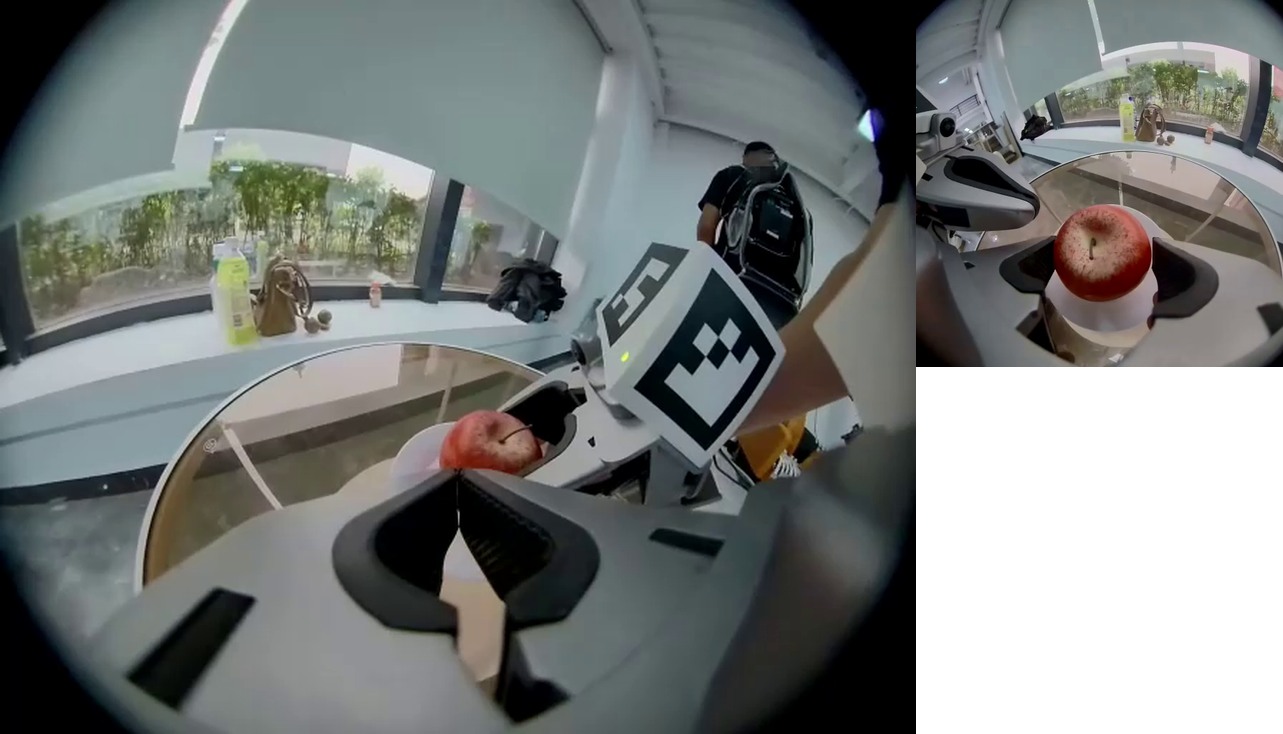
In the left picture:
Which sits in front relative to the camera, pixel 322,412 or the apple seen at 486,442?
apple seen at 486,442

Between pixel 576,198 and pixel 476,371, which is further from where the shot was taken?
pixel 576,198

Could you estimate how far pixel 301,468 is from the camera, in cm? Leave out the unit.
17.7

Please tell me the depth of pixel 335,291 as seen from the camera. I need it in cm. Leave out the unit.
72.1

Tell me how far it is between pixel 476,371 and the apple seen at 486,442. I need it in cm. Leave out the unit.
28.7

Checking: how far is pixel 403,366 from my camera right now, in cm? Leave out the unit.
37.6

